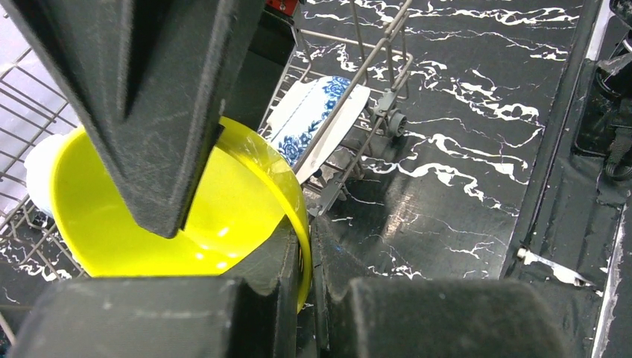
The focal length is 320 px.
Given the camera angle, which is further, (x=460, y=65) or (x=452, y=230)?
(x=460, y=65)

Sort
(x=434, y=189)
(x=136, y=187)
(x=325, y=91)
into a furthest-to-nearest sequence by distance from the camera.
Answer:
1. (x=434, y=189)
2. (x=325, y=91)
3. (x=136, y=187)

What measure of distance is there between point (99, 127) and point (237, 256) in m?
0.101

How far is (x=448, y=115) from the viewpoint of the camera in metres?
0.396

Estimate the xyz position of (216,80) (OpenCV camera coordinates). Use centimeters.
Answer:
(-2.2, -2.4, 7.6)

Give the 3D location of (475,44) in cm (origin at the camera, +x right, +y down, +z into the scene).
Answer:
(22.4, -18.7, 43.2)

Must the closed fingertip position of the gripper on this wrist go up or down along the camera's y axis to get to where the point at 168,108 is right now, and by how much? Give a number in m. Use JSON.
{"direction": "up", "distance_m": 0.036}

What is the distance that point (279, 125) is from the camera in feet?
0.915

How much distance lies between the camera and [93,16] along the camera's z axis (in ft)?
0.238

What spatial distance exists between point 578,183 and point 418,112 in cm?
18.3

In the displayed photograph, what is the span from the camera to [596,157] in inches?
12.87

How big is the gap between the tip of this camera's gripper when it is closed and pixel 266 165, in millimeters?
44

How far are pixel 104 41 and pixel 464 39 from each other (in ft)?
1.576

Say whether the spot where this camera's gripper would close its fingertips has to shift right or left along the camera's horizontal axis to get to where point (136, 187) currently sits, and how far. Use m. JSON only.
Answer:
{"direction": "left", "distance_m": 0.047}

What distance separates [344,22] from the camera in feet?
1.733

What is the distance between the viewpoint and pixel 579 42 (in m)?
0.389

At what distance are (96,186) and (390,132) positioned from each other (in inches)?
12.16

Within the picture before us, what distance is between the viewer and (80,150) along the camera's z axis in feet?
0.408

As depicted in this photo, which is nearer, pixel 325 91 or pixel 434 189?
pixel 325 91

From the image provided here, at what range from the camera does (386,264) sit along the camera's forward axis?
13.37 inches

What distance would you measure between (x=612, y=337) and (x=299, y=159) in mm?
294

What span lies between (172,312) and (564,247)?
1.228ft

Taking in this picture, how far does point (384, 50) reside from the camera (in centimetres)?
47.1

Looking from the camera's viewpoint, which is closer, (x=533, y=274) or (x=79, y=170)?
(x=79, y=170)

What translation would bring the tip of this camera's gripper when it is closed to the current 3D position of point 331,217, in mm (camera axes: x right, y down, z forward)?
(27, 24, 231)

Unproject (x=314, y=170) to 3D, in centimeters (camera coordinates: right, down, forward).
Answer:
(0.4, -1.0, 26.4)

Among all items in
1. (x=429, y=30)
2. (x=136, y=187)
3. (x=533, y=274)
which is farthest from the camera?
(x=429, y=30)
